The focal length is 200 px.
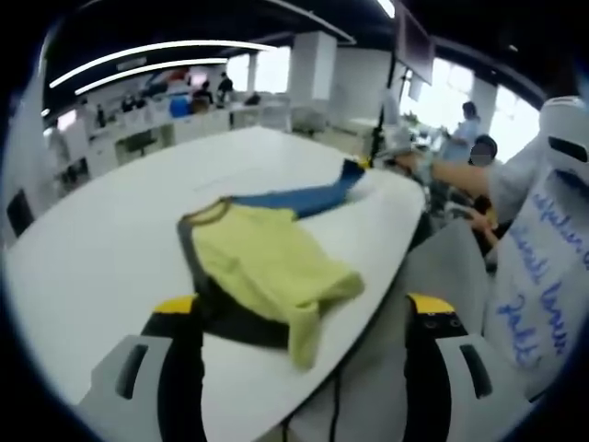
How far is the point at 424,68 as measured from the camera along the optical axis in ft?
2.272

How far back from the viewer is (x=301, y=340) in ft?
0.719

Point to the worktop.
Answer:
[101, 249]

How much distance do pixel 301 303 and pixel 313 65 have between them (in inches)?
183.58

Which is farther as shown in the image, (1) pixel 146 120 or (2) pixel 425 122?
(2) pixel 425 122

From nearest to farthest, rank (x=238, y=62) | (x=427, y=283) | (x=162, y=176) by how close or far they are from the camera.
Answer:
(x=427, y=283) < (x=162, y=176) < (x=238, y=62)

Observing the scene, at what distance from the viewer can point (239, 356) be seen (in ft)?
0.702

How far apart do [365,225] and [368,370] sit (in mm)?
355

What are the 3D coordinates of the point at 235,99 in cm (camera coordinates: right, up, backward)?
(-130.6, 225.6, -317.8)

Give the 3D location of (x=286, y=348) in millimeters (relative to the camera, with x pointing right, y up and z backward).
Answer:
(-22, -192, -235)

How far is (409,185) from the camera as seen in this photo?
737mm

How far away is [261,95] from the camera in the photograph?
287.4 cm

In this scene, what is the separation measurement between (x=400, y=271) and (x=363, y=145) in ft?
7.407

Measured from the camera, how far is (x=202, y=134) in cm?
210.3

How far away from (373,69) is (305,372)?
17.847ft

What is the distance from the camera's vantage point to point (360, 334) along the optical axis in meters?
0.269

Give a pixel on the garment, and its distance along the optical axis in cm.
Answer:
(267, 262), 35.8 cm

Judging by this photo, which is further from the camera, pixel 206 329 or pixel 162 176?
pixel 162 176

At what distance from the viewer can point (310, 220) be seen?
1.592ft
